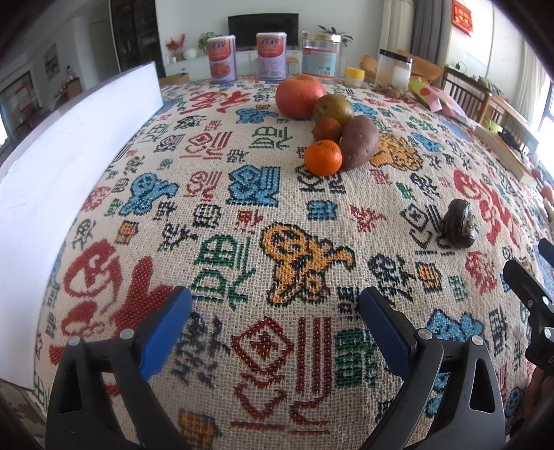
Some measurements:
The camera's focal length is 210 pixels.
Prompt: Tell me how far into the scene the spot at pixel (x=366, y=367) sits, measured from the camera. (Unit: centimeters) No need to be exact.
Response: 9 centimetres.

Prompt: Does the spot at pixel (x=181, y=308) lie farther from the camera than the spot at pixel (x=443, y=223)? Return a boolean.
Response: False

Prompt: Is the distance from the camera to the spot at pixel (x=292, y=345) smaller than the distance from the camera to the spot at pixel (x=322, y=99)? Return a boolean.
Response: True

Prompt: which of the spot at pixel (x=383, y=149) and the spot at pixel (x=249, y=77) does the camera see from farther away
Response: The spot at pixel (x=249, y=77).

